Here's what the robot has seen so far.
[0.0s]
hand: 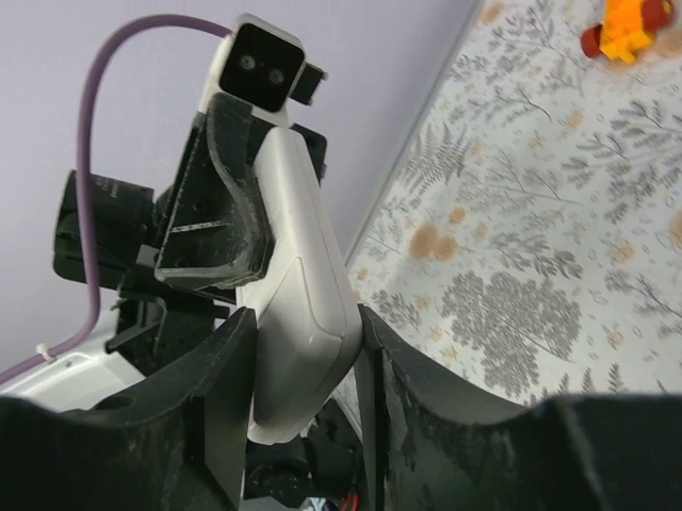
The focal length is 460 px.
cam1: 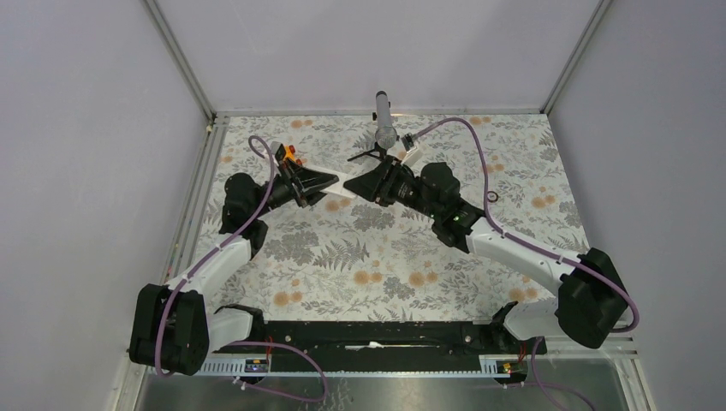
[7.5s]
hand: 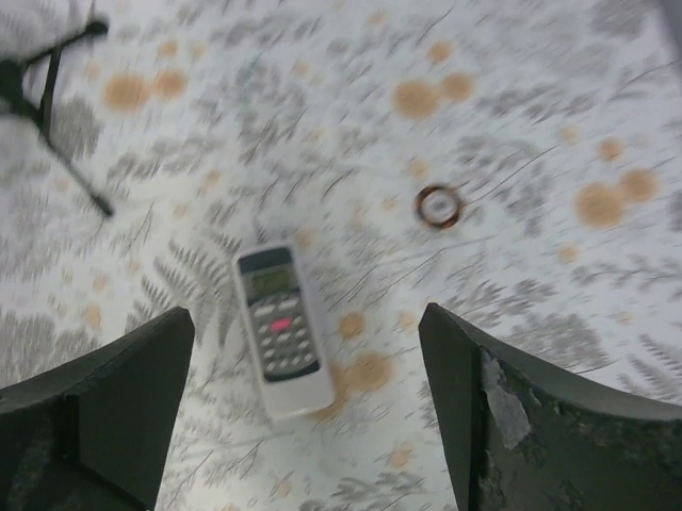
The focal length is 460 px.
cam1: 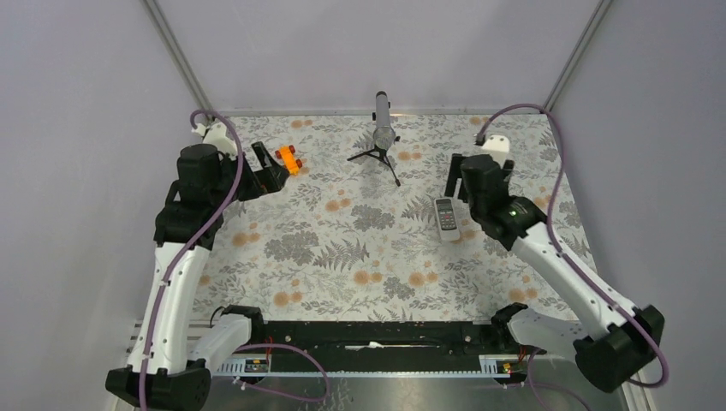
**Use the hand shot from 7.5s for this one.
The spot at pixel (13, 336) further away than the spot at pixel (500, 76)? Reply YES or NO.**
NO.

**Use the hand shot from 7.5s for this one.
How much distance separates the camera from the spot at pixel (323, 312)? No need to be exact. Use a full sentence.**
The depth of the spot at pixel (323, 312) is 37 cm.

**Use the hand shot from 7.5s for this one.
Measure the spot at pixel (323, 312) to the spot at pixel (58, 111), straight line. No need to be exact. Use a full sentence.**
Taking depth into account, the spot at pixel (323, 312) and the spot at pixel (58, 111) are 30 cm apart.

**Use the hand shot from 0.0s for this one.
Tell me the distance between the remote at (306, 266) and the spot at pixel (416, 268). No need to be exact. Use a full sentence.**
Between the remote at (306, 266) and the spot at pixel (416, 268), the distance is 44 cm.

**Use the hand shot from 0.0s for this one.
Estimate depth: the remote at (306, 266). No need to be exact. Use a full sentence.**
From where the picture was taken, the remote at (306, 266) is about 13 cm away.

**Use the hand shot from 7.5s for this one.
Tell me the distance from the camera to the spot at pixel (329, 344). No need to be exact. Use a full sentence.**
Relative to the camera, the spot at pixel (329, 344) sits at a depth of 37 cm.

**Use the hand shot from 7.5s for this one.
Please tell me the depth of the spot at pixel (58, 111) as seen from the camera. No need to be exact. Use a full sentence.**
Looking through the camera, the spot at pixel (58, 111) is about 40 cm away.

